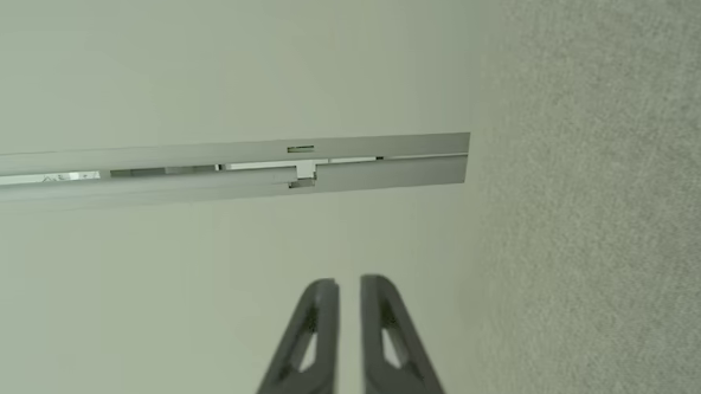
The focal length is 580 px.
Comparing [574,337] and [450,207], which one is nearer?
[574,337]

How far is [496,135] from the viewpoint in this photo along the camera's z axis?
0.38 m

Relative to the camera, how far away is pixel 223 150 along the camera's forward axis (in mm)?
756

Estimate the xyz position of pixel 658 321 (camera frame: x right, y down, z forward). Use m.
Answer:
(0.107, 0.044, 0.204)

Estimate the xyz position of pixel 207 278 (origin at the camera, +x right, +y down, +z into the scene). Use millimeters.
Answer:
(-208, 120, 840)

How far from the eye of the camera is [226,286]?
33.40 inches

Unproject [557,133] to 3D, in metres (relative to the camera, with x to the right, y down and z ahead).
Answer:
(0.098, -0.030, 0.285)

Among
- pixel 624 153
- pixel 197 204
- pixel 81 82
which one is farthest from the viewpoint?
pixel 197 204

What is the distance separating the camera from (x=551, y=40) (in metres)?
0.30

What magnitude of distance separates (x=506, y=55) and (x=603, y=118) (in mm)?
129

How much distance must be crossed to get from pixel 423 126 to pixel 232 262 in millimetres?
327

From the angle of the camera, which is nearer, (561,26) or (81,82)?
(561,26)

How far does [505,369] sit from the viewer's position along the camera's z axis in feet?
1.16

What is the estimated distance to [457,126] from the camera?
768 mm

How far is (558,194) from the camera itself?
28.3 cm

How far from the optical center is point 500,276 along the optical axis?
14.39 inches

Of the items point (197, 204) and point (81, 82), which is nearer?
point (81, 82)

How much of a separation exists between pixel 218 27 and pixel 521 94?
1.485 ft

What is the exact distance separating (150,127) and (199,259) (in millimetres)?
202

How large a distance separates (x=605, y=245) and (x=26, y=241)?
2.557 ft

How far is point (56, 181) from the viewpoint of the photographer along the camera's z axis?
75.0 cm

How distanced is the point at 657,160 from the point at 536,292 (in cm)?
11.9

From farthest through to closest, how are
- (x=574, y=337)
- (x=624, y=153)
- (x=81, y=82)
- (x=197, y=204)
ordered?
(x=197, y=204), (x=81, y=82), (x=574, y=337), (x=624, y=153)
